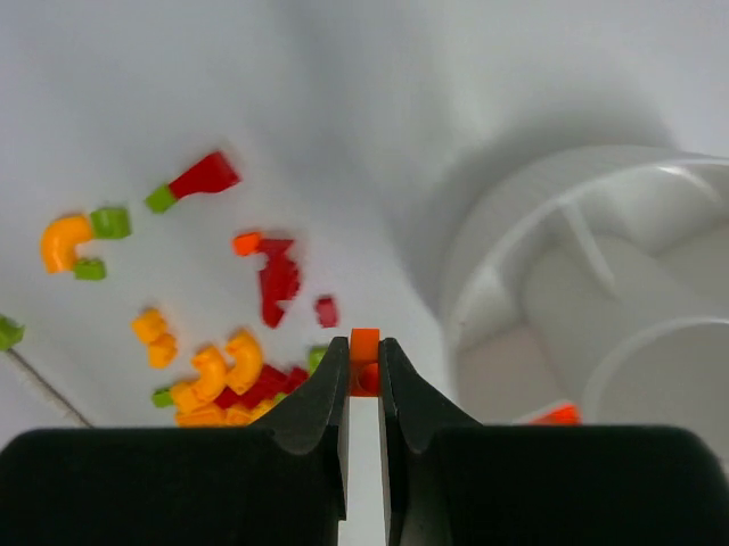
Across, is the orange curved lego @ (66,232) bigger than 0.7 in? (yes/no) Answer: Yes.
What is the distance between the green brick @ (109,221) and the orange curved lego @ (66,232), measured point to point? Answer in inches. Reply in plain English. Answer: Straight line: 1.2 in.
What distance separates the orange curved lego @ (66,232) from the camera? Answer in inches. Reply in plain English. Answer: Close to 10.3 in.
